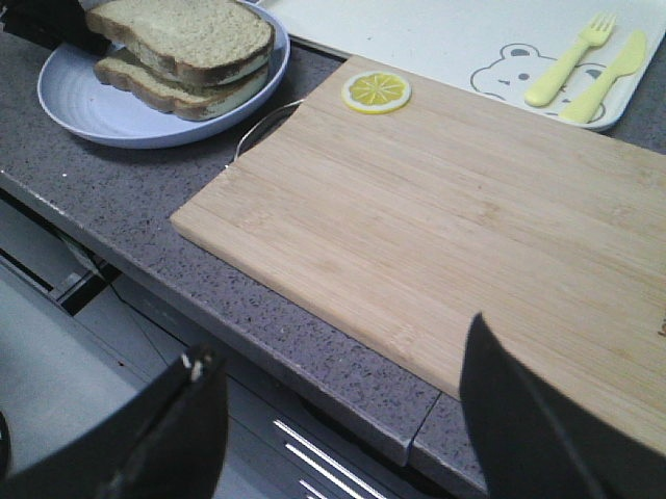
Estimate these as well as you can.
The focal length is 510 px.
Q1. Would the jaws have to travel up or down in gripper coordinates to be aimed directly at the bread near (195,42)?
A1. up

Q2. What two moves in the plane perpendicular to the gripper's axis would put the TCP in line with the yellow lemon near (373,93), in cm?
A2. 3 right, 3 up

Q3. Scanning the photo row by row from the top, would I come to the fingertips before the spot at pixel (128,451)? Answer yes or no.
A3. yes

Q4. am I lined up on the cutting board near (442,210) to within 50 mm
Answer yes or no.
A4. no

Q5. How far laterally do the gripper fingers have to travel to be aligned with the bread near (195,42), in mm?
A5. 119 left

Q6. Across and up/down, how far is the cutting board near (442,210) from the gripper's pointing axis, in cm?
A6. 7 right, 4 down

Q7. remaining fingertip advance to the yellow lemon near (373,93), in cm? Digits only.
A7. 35

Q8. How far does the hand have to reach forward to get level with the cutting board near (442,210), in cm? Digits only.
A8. 24

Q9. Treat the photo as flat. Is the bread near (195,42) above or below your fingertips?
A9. above

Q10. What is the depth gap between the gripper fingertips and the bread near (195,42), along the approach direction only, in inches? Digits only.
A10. 14

